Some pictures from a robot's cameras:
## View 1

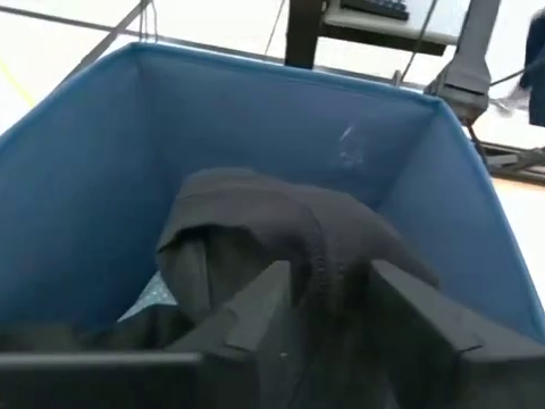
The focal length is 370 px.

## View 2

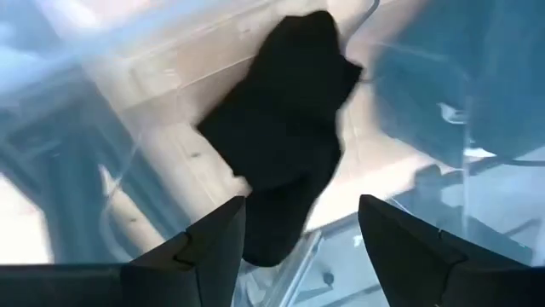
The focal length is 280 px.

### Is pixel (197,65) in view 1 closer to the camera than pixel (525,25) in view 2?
no

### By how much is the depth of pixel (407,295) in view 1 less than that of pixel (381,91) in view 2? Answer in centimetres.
15.2 centimetres

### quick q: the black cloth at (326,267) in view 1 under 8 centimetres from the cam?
no

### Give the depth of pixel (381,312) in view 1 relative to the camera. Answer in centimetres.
9.1 centimetres

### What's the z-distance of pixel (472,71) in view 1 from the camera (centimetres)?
52.2 centimetres

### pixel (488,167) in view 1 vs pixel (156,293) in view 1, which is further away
pixel (488,167) in view 1

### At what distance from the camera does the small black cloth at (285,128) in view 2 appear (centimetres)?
21.2 centimetres

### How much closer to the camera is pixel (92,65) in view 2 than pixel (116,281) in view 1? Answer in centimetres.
15.7 centimetres

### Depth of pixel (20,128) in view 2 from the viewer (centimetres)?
19.0 centimetres

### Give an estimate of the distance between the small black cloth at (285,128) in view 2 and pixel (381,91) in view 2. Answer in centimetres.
9.0 centimetres

